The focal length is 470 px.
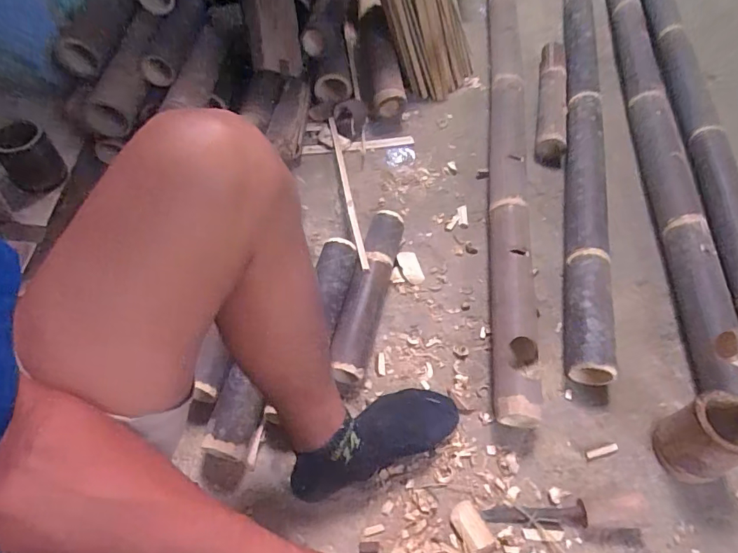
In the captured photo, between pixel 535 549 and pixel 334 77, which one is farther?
pixel 334 77

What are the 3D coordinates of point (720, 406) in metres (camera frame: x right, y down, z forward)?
(0.448, 0.166, 0.597)

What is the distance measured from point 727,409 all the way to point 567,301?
0.245 m

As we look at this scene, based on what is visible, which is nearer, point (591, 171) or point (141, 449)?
point (141, 449)

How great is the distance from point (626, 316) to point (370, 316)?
434 mm

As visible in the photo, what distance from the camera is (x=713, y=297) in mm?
749

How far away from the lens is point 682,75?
3.516 ft

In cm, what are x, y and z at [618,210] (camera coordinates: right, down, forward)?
(46.0, -12.2, 86.3)

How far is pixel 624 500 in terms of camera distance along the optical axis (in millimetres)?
594

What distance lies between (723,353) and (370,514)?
1.902ft

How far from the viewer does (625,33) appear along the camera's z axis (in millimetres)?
1246

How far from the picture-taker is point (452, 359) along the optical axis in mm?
725

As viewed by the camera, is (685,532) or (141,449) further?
(685,532)

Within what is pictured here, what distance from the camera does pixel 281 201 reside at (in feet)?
1.236

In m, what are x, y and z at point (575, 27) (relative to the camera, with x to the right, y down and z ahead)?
(0.513, -0.617, 1.158)

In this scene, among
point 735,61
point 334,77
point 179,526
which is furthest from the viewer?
point 735,61

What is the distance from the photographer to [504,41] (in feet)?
3.970

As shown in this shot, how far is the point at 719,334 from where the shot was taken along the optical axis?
0.722 meters

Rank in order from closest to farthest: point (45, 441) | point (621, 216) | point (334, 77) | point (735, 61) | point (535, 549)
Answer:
point (45, 441)
point (535, 549)
point (621, 216)
point (334, 77)
point (735, 61)

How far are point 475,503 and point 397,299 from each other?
32.3 cm

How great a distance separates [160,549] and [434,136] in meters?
0.911

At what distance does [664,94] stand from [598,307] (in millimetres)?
638

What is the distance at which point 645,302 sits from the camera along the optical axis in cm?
80.2
